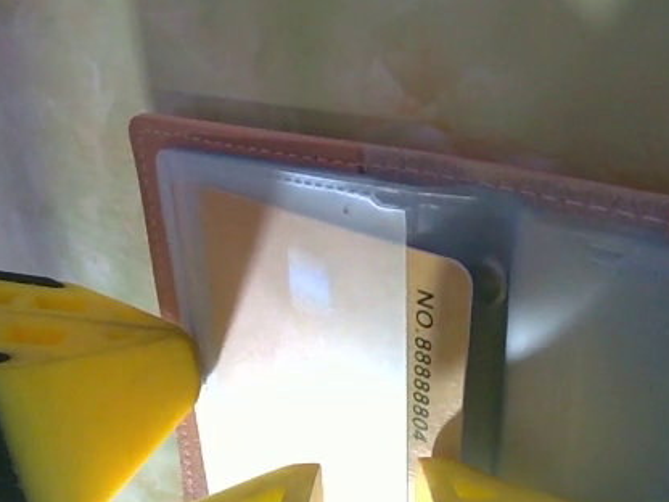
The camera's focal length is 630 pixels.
**Please tell me the depth of the spot at column 399, row 190 as seen from the camera.
(A) 3.4 inches
(B) 5.5 inches
(C) 8.9 inches
(D) 2.1 inches**
A

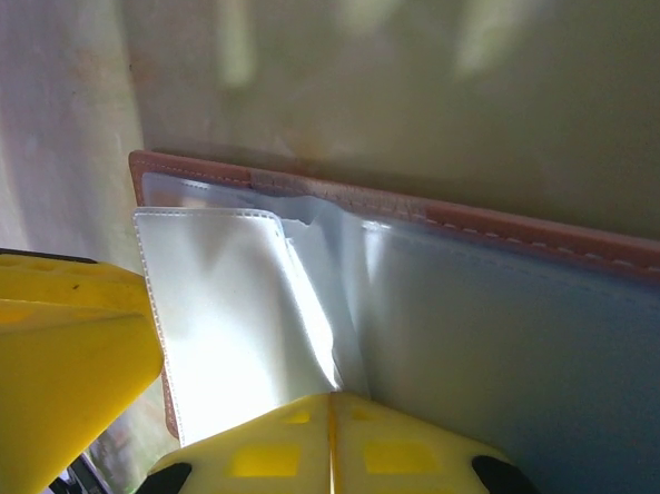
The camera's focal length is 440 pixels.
**Please tell me the depth of the spot at column 423, row 426 as seen from the camera.
(A) 1.7 inches
(B) 1.0 inches
(C) 4.9 inches
(D) 2.9 inches**
D

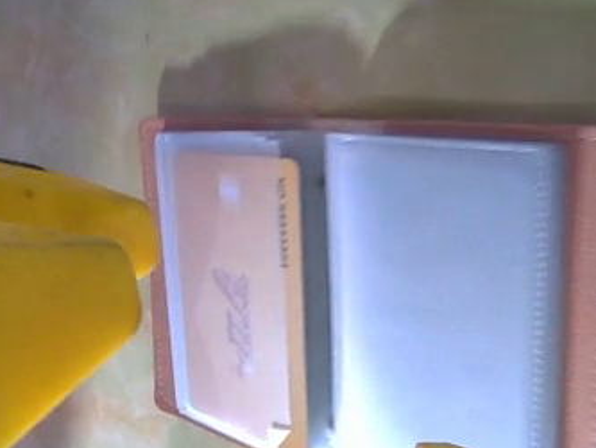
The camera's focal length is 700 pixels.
**Please tell me the depth of the spot at column 154, row 40 as seen from the camera.
(A) 9.1 inches
(B) 18.6 inches**
A

